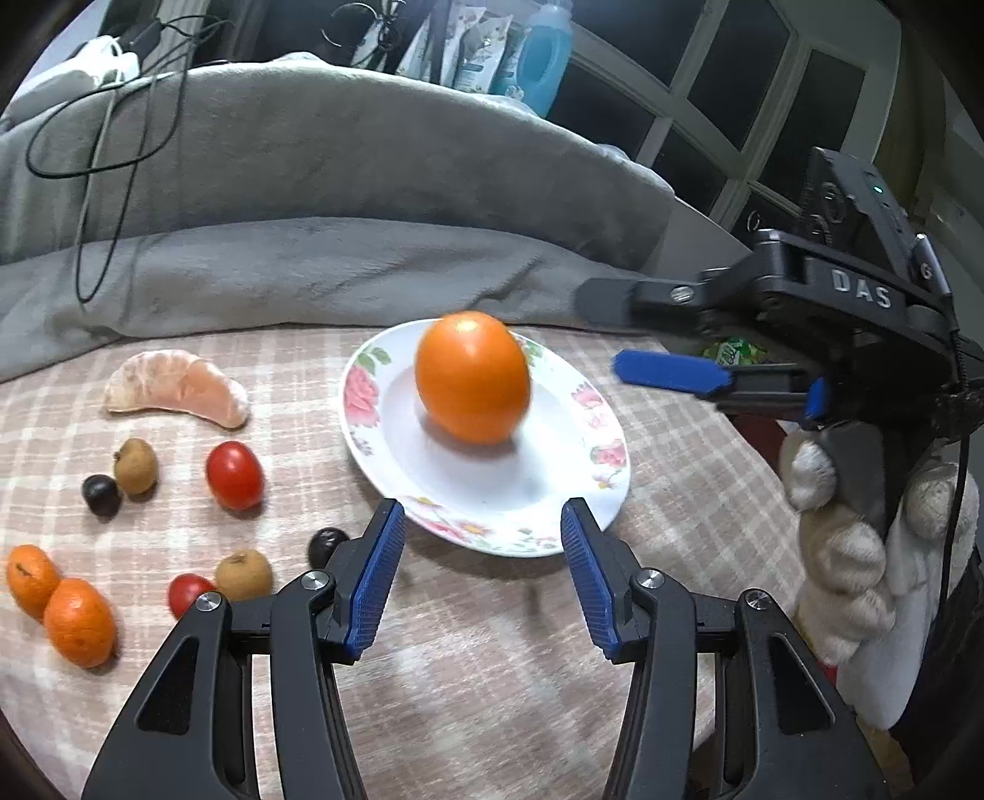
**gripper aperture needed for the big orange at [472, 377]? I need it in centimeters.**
6

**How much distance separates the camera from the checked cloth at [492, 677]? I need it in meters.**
0.14

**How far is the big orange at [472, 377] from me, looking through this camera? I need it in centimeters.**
19

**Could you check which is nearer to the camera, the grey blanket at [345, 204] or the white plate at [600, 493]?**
white plate

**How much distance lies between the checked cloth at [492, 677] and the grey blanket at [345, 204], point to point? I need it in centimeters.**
33

